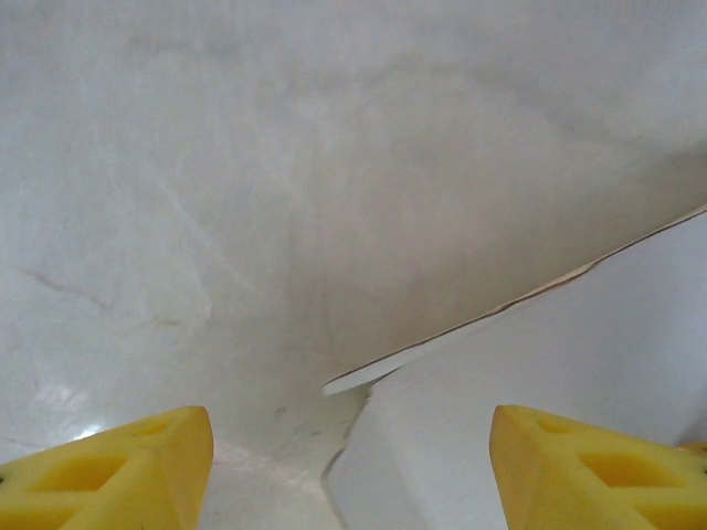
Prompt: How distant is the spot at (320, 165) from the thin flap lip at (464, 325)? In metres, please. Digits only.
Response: 0.084

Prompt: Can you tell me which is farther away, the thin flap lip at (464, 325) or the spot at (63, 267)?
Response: thin flap lip at (464, 325)

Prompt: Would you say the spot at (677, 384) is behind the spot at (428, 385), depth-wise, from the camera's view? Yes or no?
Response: yes

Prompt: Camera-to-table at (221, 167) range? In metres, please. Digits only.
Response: 0.145

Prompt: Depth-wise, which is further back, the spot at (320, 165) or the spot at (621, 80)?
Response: spot at (621, 80)

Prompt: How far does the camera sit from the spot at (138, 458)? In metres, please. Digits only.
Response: 0.068

